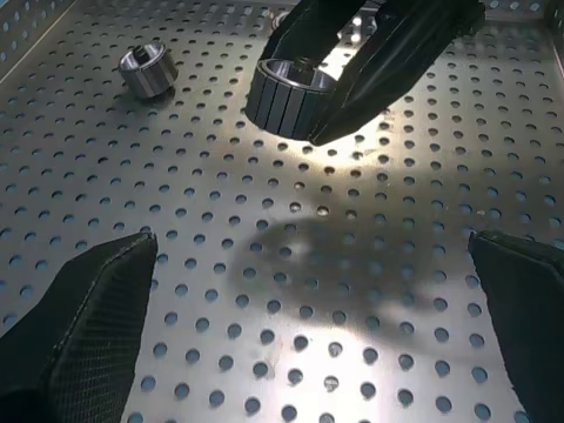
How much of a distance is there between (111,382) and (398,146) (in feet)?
0.752

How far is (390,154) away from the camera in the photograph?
26.7 centimetres

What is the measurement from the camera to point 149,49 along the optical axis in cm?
29.3

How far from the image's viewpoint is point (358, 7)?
22.1 cm

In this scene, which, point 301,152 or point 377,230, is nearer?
point 377,230

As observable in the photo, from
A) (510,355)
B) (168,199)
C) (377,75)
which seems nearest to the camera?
(510,355)

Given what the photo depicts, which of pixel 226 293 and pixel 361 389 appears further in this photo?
pixel 226 293

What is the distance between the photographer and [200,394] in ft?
0.605

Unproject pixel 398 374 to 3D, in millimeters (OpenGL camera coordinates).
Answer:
(47, -66, -189)

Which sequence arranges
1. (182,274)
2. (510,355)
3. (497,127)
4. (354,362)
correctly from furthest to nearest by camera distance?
(497,127)
(182,274)
(354,362)
(510,355)

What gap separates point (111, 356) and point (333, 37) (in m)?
0.188

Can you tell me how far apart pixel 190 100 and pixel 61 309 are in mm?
251

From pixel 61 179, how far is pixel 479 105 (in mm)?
258

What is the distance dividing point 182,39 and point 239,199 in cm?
16.5

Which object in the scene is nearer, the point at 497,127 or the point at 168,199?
the point at 168,199

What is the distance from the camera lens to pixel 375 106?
177mm

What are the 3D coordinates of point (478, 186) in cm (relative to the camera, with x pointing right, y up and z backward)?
(10.6, 1.4, -25.2)

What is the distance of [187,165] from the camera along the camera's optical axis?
0.262m

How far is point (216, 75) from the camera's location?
31.6cm

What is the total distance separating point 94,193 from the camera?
0.815 ft

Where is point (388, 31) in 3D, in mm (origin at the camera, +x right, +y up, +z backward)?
(41, 70, -180)

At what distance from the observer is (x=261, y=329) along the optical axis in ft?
0.660

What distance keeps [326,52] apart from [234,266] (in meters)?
0.111
